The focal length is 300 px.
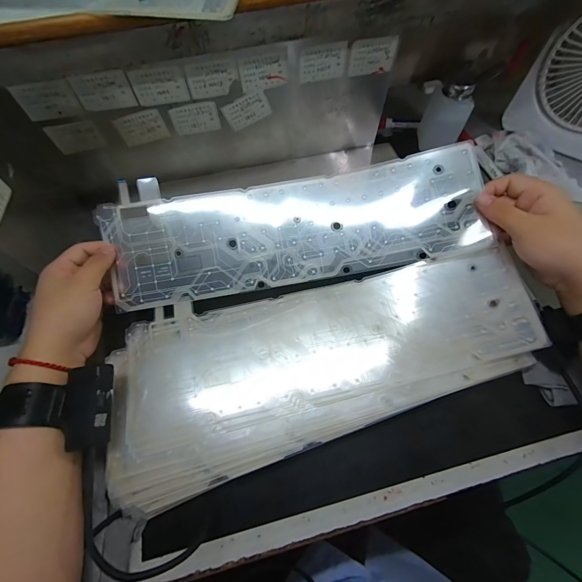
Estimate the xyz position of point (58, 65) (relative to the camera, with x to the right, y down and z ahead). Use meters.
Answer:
(-0.180, -0.175, 0.235)

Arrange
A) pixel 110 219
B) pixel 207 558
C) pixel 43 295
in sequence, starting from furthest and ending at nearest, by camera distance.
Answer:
pixel 110 219
pixel 43 295
pixel 207 558

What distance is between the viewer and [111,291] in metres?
0.35

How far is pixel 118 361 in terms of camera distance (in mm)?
327

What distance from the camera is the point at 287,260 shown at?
360 millimetres

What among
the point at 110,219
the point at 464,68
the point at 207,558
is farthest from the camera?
the point at 464,68

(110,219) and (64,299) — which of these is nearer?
(64,299)

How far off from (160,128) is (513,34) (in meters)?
0.68

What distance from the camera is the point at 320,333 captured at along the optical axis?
0.34 metres

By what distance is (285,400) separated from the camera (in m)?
0.30

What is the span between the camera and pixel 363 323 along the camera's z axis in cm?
34.0

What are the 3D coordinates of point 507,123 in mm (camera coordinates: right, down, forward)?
(363, -281, 508)

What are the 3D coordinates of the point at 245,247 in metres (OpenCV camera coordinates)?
(-0.054, -0.052, 0.361)

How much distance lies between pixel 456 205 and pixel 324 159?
0.825 ft

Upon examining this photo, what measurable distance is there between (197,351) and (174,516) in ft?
0.50

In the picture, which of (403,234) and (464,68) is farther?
(464,68)

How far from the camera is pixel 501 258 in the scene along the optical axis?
13.23 inches

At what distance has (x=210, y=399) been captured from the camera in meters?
0.31

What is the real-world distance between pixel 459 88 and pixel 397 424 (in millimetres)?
457

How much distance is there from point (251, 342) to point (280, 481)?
5.46 inches

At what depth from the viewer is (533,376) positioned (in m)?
0.33

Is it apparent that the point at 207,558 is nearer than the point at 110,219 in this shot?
Yes

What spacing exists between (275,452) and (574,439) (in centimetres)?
31.1
